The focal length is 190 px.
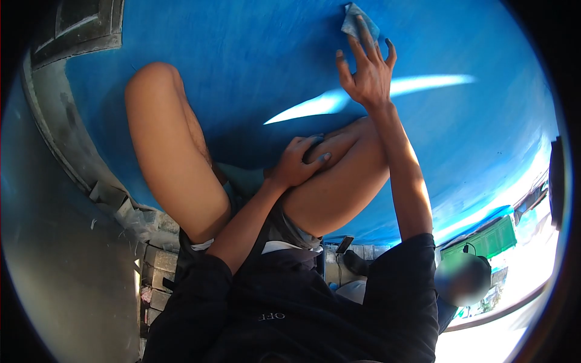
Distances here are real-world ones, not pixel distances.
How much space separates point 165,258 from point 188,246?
0.626 m

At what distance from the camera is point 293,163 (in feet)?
1.330

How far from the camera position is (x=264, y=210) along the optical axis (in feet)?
1.302

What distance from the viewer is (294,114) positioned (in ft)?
1.321

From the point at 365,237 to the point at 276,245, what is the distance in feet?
3.001

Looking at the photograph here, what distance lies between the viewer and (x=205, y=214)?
339mm

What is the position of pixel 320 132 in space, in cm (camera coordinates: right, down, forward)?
(10.0, -12.6, 43.7)

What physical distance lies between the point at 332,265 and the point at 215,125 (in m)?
1.033

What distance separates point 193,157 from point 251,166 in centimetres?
23.1

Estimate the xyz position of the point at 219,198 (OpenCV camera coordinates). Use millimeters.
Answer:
(-127, 32, 377)

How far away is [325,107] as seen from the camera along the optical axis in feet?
1.243

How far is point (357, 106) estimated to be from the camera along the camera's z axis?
14.35 inches

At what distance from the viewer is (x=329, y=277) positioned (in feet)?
3.391

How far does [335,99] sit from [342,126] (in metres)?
0.079

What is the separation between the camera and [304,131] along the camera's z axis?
0.442 metres

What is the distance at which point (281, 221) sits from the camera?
1.421ft

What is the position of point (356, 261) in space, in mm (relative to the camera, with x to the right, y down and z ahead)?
(498, 507, 1057)

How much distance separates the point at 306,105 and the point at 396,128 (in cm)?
19.8
